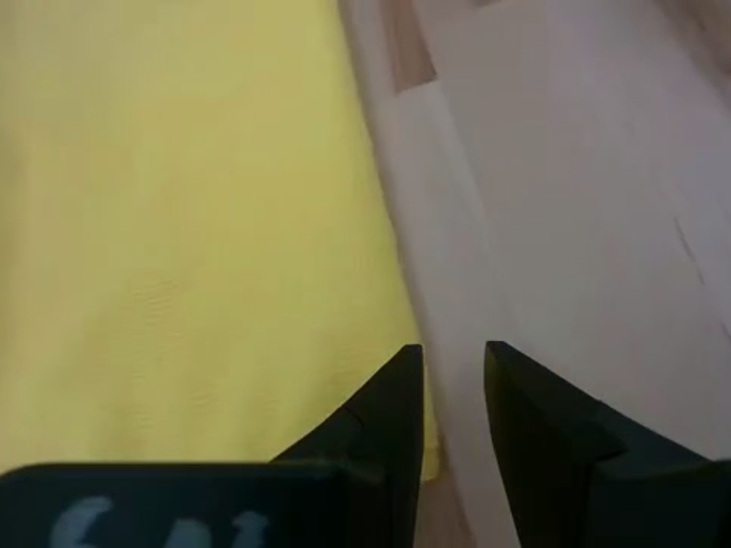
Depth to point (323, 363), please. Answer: 13.4 centimeters
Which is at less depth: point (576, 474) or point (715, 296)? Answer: Point (576, 474)
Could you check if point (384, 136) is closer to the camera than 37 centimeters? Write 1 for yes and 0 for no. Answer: 1
